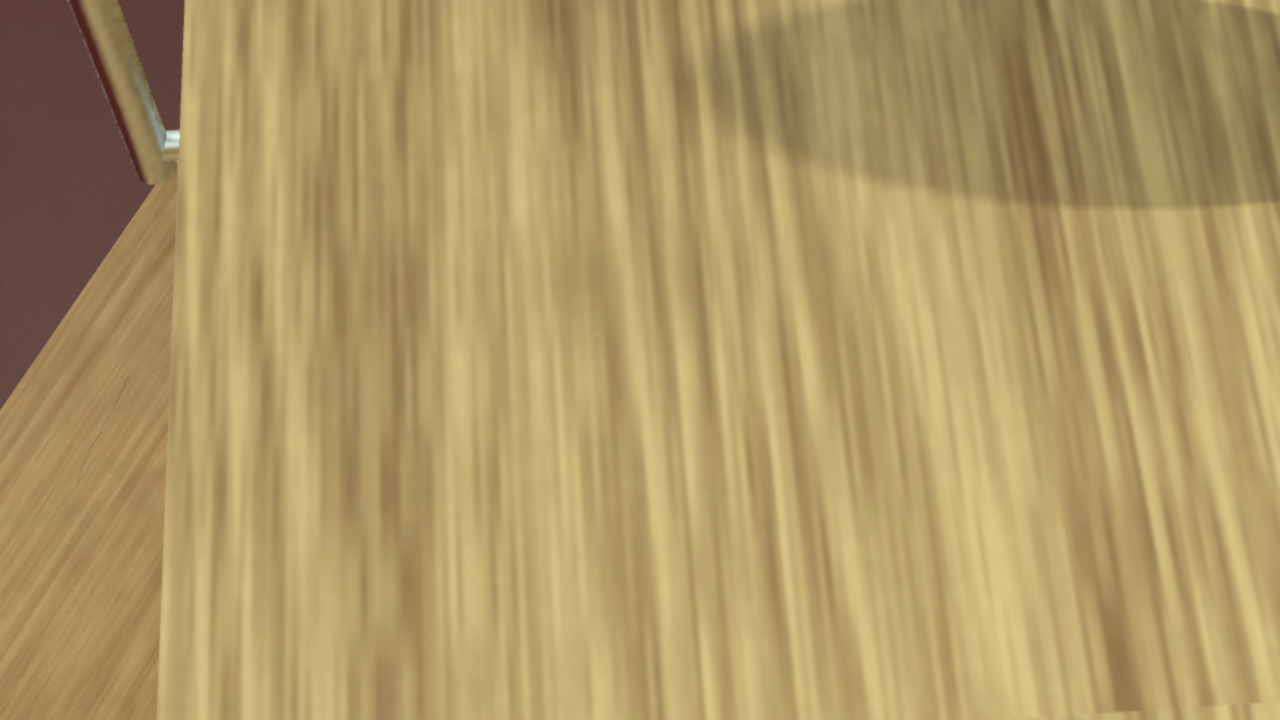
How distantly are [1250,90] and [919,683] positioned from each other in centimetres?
11.8

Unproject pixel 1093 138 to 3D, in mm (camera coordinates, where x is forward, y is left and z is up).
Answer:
(354, -74, 36)

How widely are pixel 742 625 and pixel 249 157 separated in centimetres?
11.2

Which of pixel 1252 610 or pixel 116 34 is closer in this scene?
pixel 1252 610

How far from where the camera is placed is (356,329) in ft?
1.111

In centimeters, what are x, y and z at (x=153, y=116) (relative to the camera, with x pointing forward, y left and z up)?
(54.3, 12.1, 6.1)

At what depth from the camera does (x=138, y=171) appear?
561 millimetres

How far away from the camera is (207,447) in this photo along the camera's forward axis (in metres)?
0.329

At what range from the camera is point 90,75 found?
0.608m

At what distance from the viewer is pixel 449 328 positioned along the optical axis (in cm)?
33.8

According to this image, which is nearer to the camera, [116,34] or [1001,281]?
[1001,281]

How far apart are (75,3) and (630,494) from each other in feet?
0.777

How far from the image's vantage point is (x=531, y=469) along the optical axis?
1.074 ft

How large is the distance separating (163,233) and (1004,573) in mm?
324

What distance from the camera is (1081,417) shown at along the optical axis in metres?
0.331

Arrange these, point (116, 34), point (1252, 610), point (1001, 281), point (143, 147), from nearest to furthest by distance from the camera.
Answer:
point (1252, 610) < point (1001, 281) < point (116, 34) < point (143, 147)

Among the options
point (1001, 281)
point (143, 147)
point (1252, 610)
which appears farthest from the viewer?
point (143, 147)

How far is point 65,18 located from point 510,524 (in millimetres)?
348

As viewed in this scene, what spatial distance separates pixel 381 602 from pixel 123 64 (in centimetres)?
24.3

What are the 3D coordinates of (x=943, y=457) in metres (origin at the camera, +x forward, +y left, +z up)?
(0.328, -0.046, -0.015)

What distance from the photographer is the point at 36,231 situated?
0.585 metres

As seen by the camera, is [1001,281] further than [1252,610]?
Yes

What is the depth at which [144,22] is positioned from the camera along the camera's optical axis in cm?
61.6
